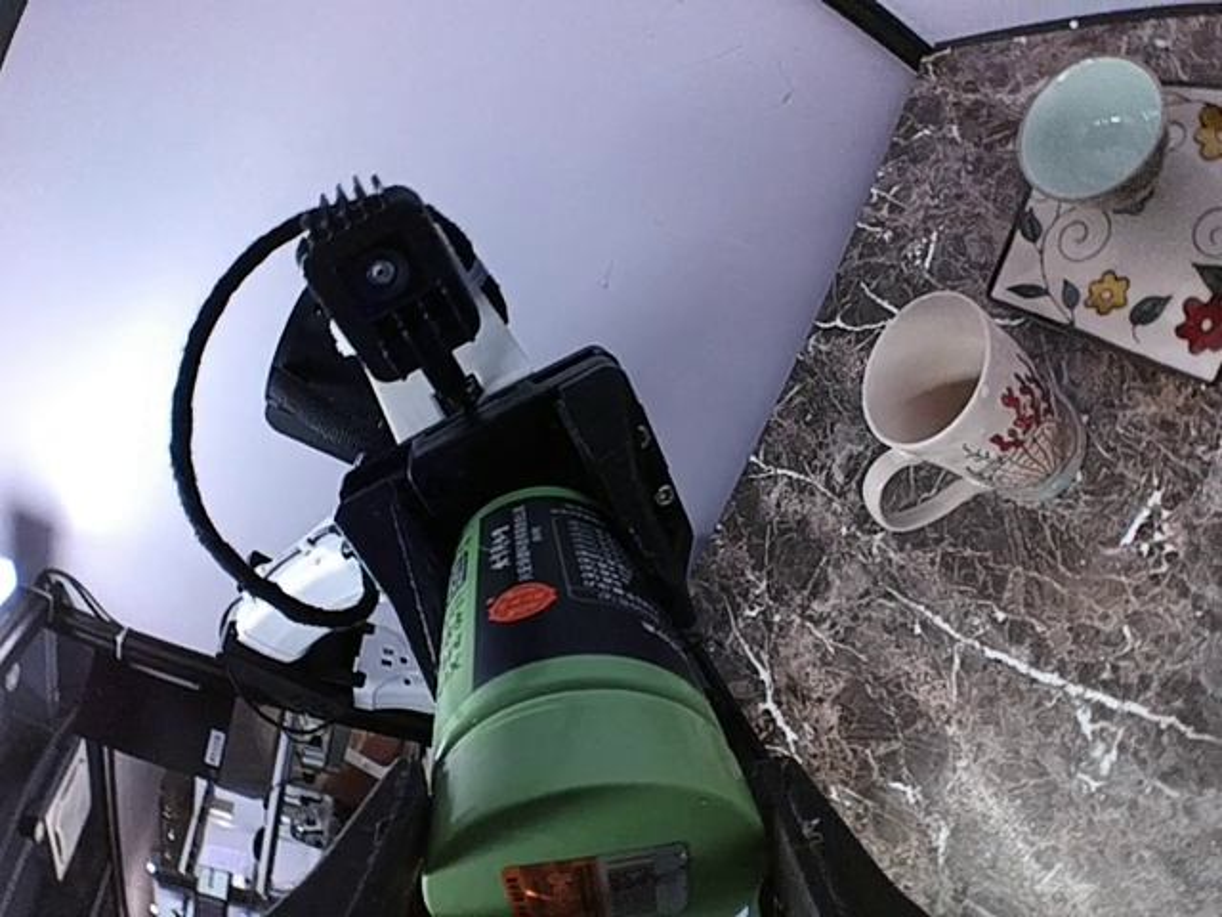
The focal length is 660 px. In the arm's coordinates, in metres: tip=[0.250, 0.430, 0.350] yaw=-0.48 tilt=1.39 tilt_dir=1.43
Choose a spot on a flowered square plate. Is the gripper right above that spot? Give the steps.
Flowered square plate: at (1127, 277)
Spot straight below the gripper: (595, 792)
Gap right in the picture ≈ 0.120 m
Gap up in the picture ≈ 0.274 m
Picture right, in the arm's axes = (cos(yaw), sin(yaw)) = (cos(-0.48), sin(-0.48)) = (0.887, -0.462)
Picture up, in the arm's axes = (-sin(yaw), cos(yaw)) = (0.462, 0.887)
Move = gap right * picture right + gap up * picture up = 0.120 * (0.887, -0.462) + 0.274 * (0.462, 0.887) = (0.233, 0.188) m
Goal = tip + move = (0.250, 0.430) + (0.233, 0.188) = (0.483, 0.618) m
Length of the move = sqrt(0.233^2 + 0.188^2) = 0.299 m
Lined up (within 0.02 m)? 0.299 >= 0.02, so no
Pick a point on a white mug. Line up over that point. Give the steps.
White mug: at (999, 402)
Spot straight below the gripper: (595, 792)
Gap right in the picture ≈ 0.019 m
Gap up in the picture ≈ 0.189 m
Picture right, in the arm's axes = (cos(yaw), sin(yaw)) = (cos(-0.48), sin(-0.48)) = (0.887, -0.462)
Picture up, in the arm's axes = (-sin(yaw), cos(yaw)) = (0.462, 0.887)
Move = gap right * picture right + gap up * picture up = 0.019 * (0.887, -0.462) + 0.189 * (0.462, 0.887) = (0.104, 0.159) m
Goal = tip + move = (0.250, 0.430) + (0.104, 0.159) = (0.354, 0.589) m
Length of the move = sqrt(0.104^2 + 0.159^2) = 0.190 m
Lined up already (within 0.02 m)? 0.190 >= 0.02, so no
